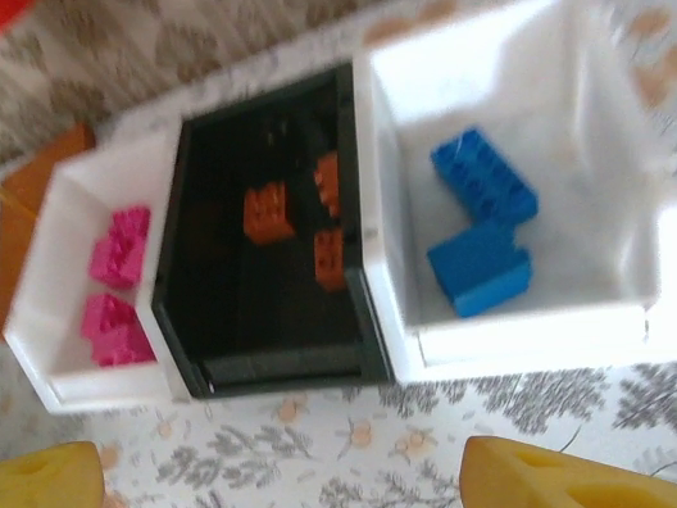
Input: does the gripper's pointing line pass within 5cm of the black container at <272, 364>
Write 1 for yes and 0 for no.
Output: 0
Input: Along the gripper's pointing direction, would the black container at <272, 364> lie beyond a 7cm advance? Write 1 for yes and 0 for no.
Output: 1
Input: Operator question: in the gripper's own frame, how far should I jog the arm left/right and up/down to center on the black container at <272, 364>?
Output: left 0.2cm, down 8.8cm
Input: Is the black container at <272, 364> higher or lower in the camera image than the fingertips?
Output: higher
